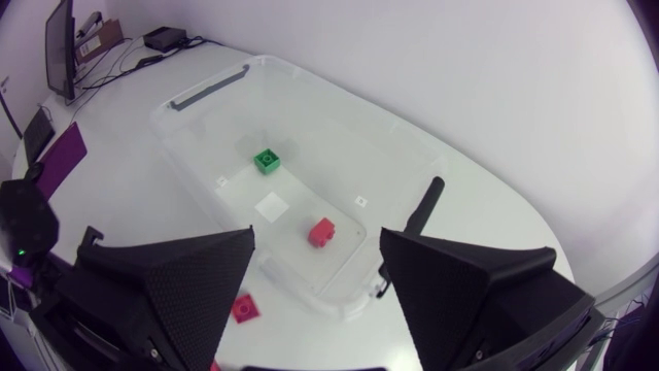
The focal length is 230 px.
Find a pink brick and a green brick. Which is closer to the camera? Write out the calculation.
Pink brick: at (323, 232), depth: about 30.7 cm
Green brick: at (266, 159), depth: about 38.1 cm
Compare the depths: 30.7 < 38.1
Closer to the camera: pink brick
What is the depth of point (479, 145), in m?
0.456
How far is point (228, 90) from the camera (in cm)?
28.2
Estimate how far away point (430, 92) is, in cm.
45.2
